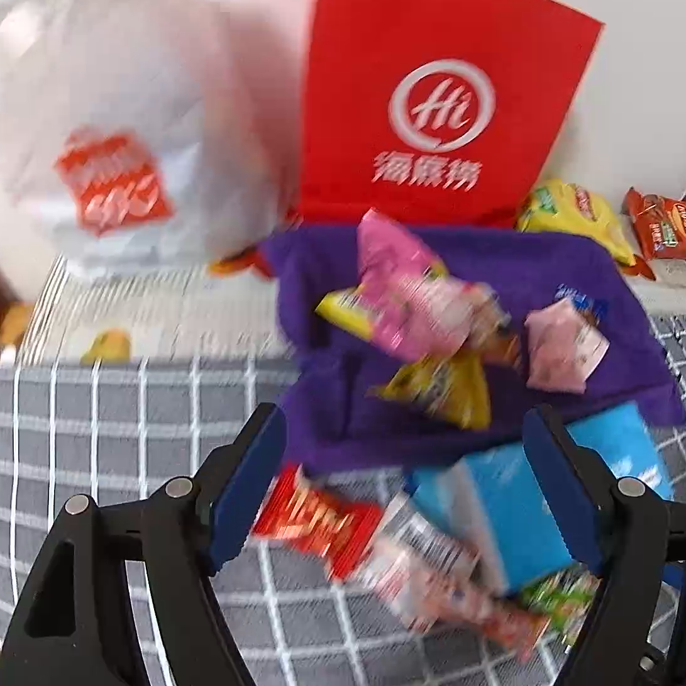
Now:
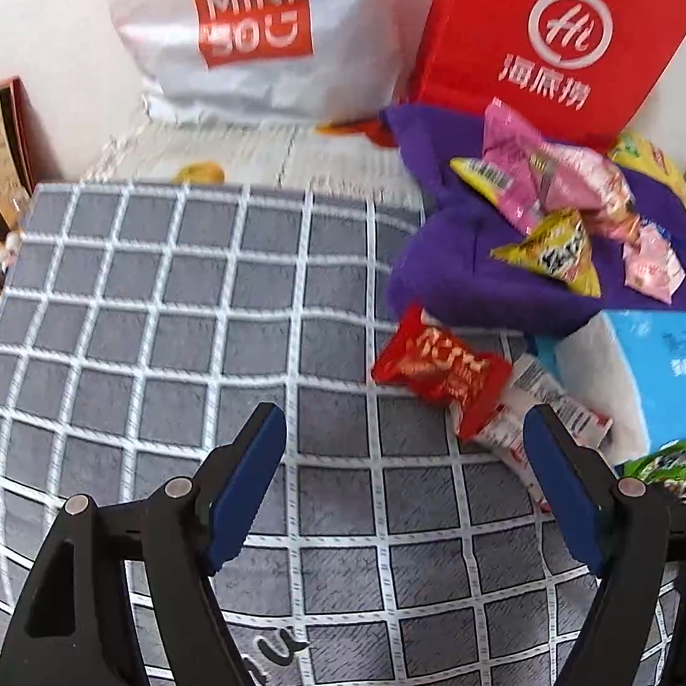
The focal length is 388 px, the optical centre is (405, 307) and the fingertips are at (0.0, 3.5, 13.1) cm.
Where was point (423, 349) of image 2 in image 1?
[291, 513]
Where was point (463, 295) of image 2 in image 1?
[334, 450]
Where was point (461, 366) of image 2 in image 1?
[322, 528]
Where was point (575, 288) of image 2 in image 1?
[451, 420]
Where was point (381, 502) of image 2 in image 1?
[279, 625]
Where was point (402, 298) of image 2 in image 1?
[282, 457]
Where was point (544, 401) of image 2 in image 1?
[412, 542]
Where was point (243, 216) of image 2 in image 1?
[144, 394]
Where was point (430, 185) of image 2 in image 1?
[302, 333]
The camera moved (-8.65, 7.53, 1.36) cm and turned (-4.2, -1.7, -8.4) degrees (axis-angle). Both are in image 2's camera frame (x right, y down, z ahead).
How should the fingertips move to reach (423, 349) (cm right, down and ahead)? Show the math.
In image 1: (291, 513)
Lens distortion: too large to triangulate
Estimated depth ~ 19.8 cm
Right of the camera = (x - centre x) * depth / focal length = (423 - 405) * 19.8 / 388 = 0.9 cm
Down from the camera = (y - centre y) * depth / focal length = (349 - 307) * 19.8 / 388 = 2.1 cm
Offset = (right, down, depth) - fingertips = (0.9, 2.1, 19.8) - (0.0, 3.5, 13.1) = (0.9, -1.4, 6.7) cm
Between the fingers? no
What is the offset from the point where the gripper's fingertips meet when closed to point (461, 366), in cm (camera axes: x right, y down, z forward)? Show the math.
In image 1: (322, 528)
Lens distortion: too large to triangulate
Estimated depth ~ 19.4 cm
Right of the camera = (x - centre x) * depth / focal length = (461 - 405) * 19.4 / 388 = 2.8 cm
Down from the camera = (y - centre y) * depth / focal length = (366 - 307) * 19.4 / 388 = 2.9 cm
Offset = (right, down, depth) - fingertips = (2.8, 2.9, 19.4) - (0.0, 3.5, 13.1) = (2.8, -0.6, 6.3) cm
Between the fingers? no
